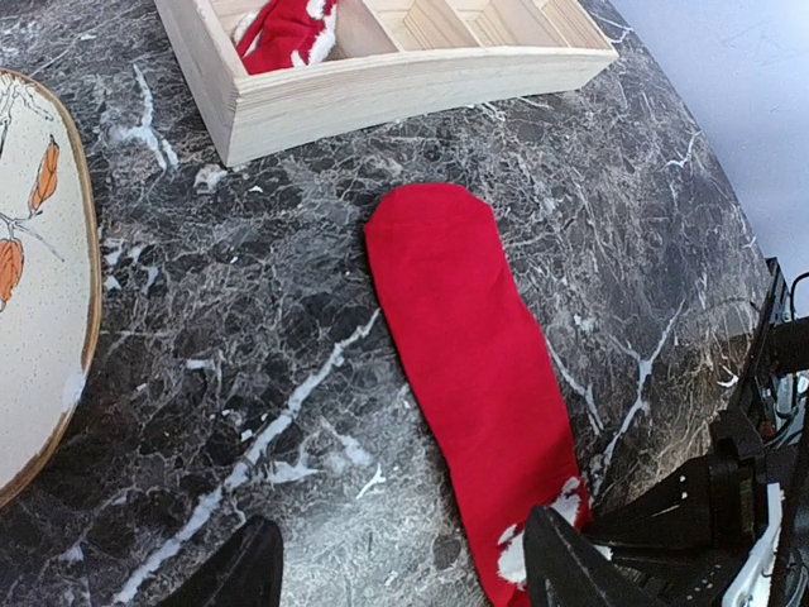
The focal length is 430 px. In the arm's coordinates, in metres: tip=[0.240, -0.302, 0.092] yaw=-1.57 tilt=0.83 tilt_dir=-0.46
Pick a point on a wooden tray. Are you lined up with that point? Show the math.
Wooden tray: pixel (408, 57)
Where the gripper would land if lowered vertically: (312, 491)
Offset right in the picture ≈ 0.020 m
Offset up in the picture ≈ 0.179 m
Picture right, in the arm's axes = (cos(yaw), sin(yaw)) = (cos(-1.57), sin(-1.57)) = (0.001, -1.000)
Picture up, in the arm's axes = (-sin(yaw), cos(yaw)) = (1.000, 0.001)
Move = offset right × picture right + offset up × picture up = 0.020 × (0.001, -1.000) + 0.179 × (1.000, 0.001) = (0.179, -0.020) m
New position = tip + move = (0.240, -0.302) + (0.179, -0.020) = (0.419, -0.322) m
Distance to move = √(0.179² + (-0.020)²) = 0.180 m
Lined up (within 0.02 m)? 0.180 ≥ 0.02, so no
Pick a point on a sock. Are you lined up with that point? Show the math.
Sock: pixel (470, 342)
Where the gripper would land if lowered vertically: (312, 491)
Offset right in the picture ≈ 0.072 m
Offset up in the picture ≈ 0.066 m
Picture right, in the arm's axes = (cos(yaw), sin(yaw)) = (cos(-1.57), sin(-1.57)) = (0.001, -1.000)
Picture up, in the arm's axes = (-sin(yaw), cos(yaw)) = (1.000, 0.001)
Move = offset right × picture right + offset up × picture up = 0.072 × (0.001, -1.000) + 0.066 × (1.000, 0.001) = (0.066, -0.072) m
New position = tip + move = (0.240, -0.302) + (0.066, -0.072) = (0.306, -0.374) m
Distance to move = √(0.066² + (-0.072)²) = 0.098 m
Lined up (within 0.02 m)? 0.098 ≥ 0.02, so no
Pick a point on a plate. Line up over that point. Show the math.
Plate: pixel (48, 233)
Where the gripper would land if lowered vertically: (312, 491)
Offset right in the picture ≈ -0.115 m
Offset up in the picture ≈ 0.090 m
Picture right, in the arm's axes = (cos(yaw), sin(yaw)) = (cos(-1.57), sin(-1.57)) = (0.001, -1.000)
Picture up, in the arm's axes = (-sin(yaw), cos(yaw)) = (1.000, 0.001)
Move = offset right × picture right + offset up × picture up = -0.115 × (0.001, -1.000) + 0.090 × (1.000, 0.001) = (0.090, 0.115) m
New position = tip + move = (0.240, -0.302) + (0.090, 0.115) = (0.330, -0.187) m
Distance to move = √(0.090² + 0.115²) = 0.146 m
Lined up already (within 0.02 m)? 0.146 ≥ 0.02, so no
